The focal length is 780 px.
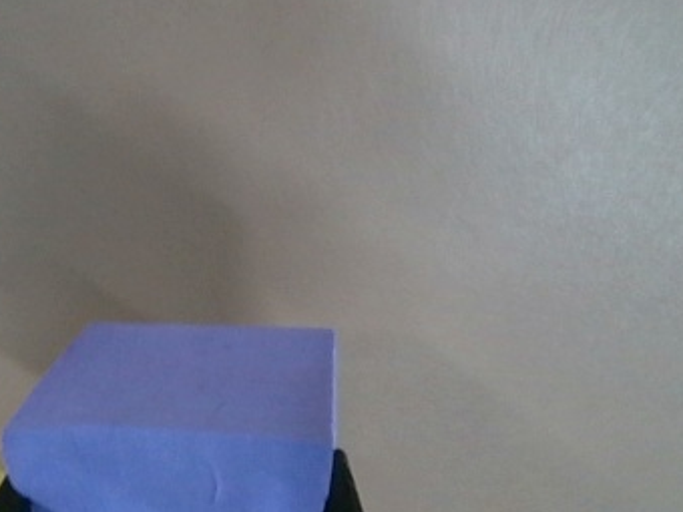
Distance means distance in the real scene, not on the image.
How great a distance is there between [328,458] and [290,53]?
0.423 ft

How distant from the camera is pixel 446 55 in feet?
0.73

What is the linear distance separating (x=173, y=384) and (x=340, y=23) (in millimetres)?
119

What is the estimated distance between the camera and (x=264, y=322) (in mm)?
246

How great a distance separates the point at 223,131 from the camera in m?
0.23

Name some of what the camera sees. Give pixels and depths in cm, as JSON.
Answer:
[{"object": "purple block", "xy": [181, 462], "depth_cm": 13.0}]

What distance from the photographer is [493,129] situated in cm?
22.9

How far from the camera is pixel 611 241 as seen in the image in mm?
239

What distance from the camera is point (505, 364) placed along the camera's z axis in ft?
0.82

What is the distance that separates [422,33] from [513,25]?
25 millimetres

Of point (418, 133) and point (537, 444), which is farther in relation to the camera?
point (537, 444)

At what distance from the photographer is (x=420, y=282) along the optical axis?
0.24 meters

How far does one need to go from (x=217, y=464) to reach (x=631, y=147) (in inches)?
6.19

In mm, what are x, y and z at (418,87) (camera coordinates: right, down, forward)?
(21, -48, 225)

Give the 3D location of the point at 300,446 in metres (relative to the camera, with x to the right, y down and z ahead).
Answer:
(-0.007, 0.031, 0.131)

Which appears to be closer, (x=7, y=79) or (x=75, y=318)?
(x=7, y=79)

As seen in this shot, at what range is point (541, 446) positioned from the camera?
260mm
